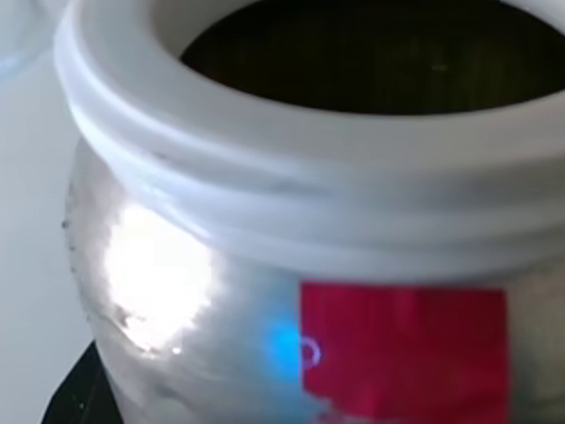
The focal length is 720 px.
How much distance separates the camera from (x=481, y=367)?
2.41 inches

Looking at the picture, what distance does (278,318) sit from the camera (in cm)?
6.4

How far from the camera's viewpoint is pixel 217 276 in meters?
0.07

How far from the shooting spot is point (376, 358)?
0.06 meters

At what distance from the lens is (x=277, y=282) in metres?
0.07

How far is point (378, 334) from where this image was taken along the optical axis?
2.43 inches

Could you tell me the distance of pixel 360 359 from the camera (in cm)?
6.1

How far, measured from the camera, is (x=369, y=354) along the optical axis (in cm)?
6.1
